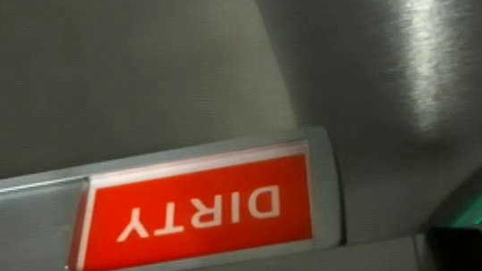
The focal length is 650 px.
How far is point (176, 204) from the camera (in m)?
0.219
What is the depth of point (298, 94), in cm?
24.9
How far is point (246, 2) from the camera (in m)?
0.286
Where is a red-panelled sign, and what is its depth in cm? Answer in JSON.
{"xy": [208, 205], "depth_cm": 21.7}
